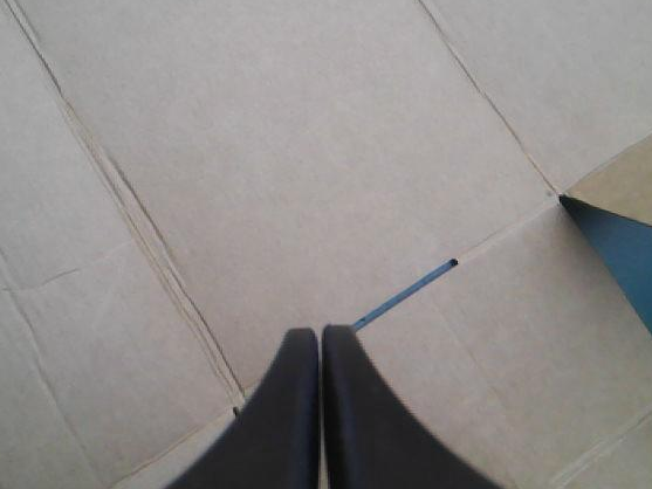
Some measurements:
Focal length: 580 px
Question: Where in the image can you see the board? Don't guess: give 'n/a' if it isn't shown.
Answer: (273, 142)

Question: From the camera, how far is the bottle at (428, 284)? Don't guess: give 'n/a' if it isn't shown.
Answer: n/a

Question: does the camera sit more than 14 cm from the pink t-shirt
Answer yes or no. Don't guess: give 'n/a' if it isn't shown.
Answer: n/a

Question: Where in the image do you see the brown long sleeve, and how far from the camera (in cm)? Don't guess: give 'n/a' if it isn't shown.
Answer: n/a

